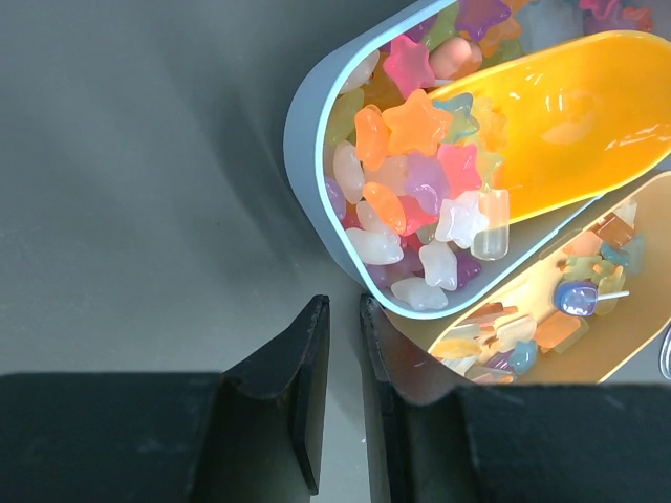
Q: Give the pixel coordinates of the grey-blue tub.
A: (305, 137)
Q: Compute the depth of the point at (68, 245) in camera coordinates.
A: 0.133 metres.
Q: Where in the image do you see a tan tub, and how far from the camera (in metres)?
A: (642, 236), 0.238 metres
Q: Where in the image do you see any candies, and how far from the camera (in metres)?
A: (419, 157), 0.138 metres
